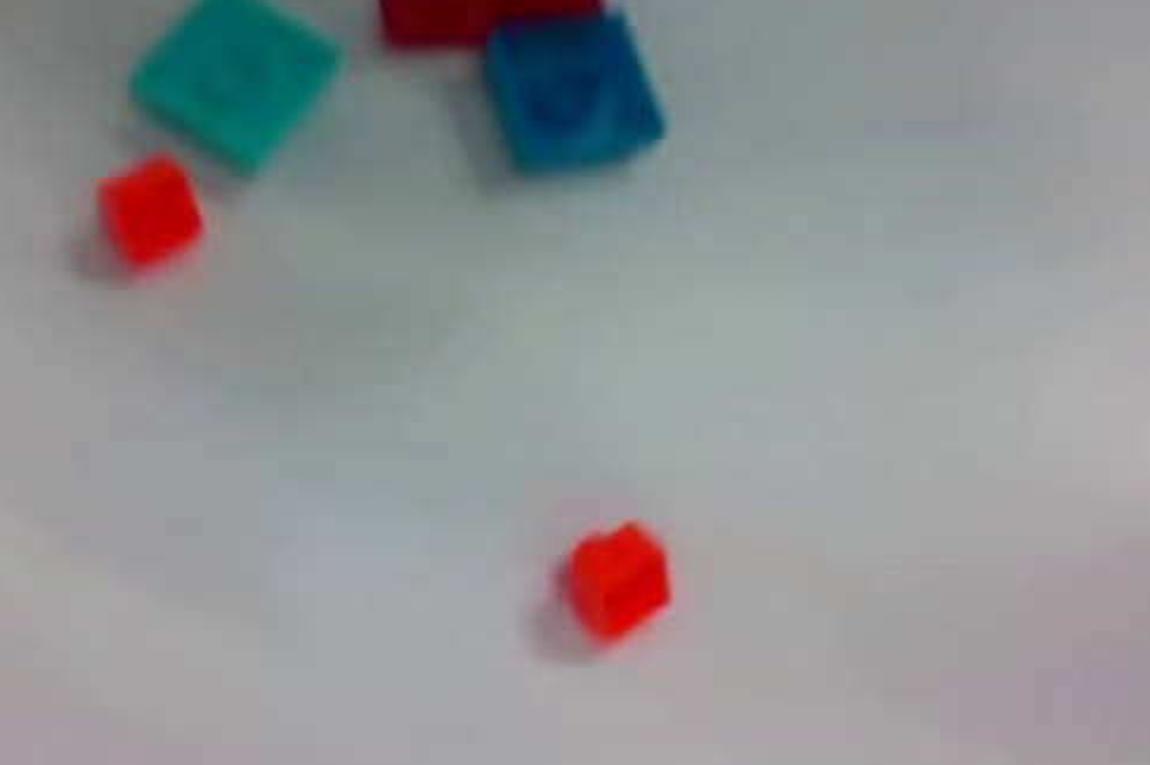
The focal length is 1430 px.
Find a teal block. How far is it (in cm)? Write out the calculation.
Pixel: (230, 74)
Edges: (188, 142), (280, 7)
Apparent size = sqrt((280 - 188)^2 + (142 - 7)^2) = 163 px
Physical size ≈ 3.5 cm
Distance from the camera = focal length * physical size / apparent size = 1430 * 3.5 / 163 = 30.7 cm
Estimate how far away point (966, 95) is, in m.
0.335
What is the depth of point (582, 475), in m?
0.281
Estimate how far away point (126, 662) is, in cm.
25.4
